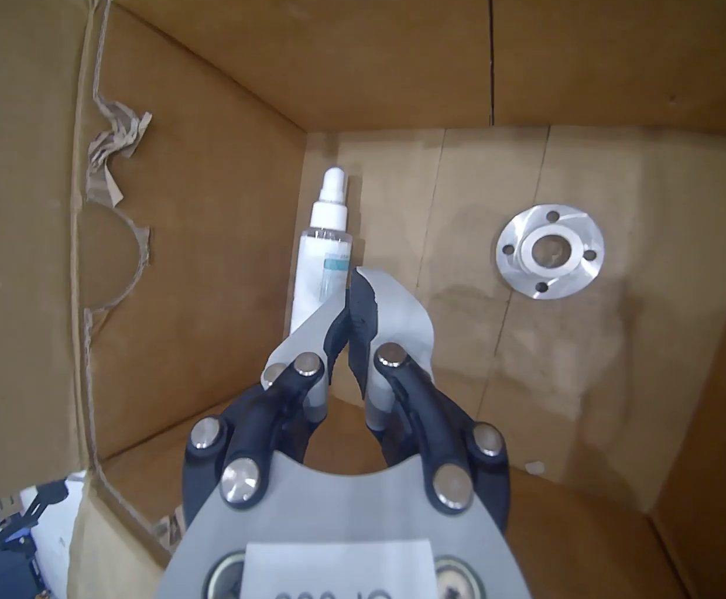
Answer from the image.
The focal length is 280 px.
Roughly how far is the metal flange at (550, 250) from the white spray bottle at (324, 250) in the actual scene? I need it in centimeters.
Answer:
14.1 cm.
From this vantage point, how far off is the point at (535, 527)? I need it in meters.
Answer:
0.151 m.
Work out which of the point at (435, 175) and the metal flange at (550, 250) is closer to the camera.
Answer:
The metal flange at (550, 250).
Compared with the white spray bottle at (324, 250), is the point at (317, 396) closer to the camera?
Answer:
Yes.
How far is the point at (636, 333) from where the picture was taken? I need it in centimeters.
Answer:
15.2 cm.
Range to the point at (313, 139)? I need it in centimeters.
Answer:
22.1 cm.
